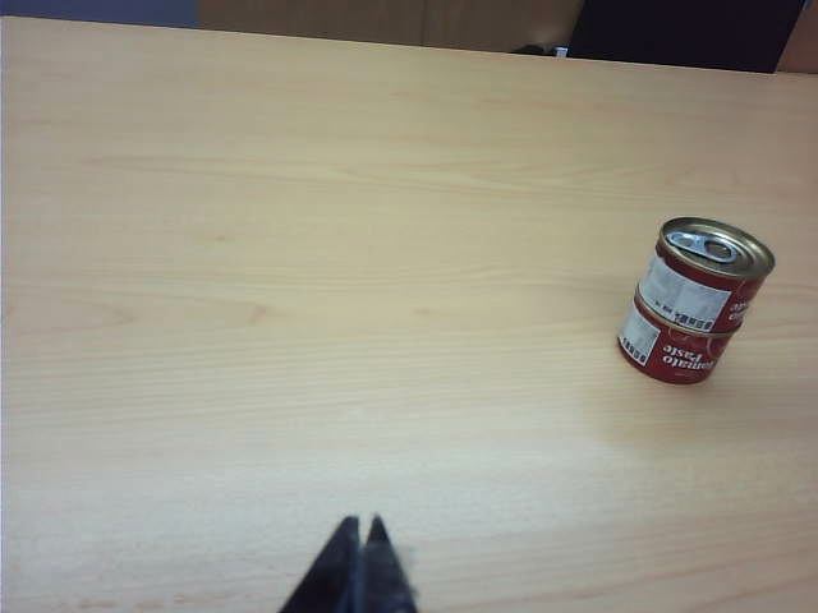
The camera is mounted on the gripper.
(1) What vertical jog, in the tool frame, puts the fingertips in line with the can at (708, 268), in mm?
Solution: down: 40mm
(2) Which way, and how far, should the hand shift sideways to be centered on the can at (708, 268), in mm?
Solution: right: 146mm
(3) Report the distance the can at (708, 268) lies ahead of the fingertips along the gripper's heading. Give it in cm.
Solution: roughly 19.1cm
